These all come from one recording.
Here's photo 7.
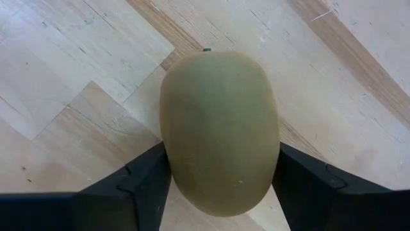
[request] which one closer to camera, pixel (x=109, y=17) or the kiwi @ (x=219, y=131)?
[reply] kiwi @ (x=219, y=131)
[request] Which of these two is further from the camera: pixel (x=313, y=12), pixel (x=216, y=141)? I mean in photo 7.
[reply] pixel (x=313, y=12)
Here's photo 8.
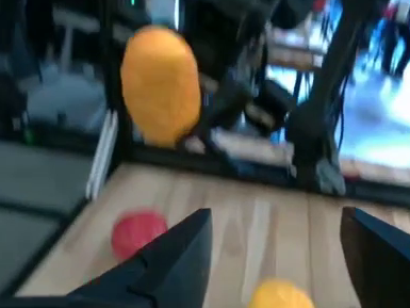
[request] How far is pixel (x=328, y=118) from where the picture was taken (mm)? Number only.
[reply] 579
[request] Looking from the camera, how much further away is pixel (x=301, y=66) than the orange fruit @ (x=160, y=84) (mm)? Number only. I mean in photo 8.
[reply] 1681
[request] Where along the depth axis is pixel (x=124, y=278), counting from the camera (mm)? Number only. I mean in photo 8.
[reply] 66
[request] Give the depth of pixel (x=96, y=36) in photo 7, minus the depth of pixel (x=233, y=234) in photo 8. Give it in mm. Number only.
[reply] -450
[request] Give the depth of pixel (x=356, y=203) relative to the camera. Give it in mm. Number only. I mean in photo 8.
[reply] 639
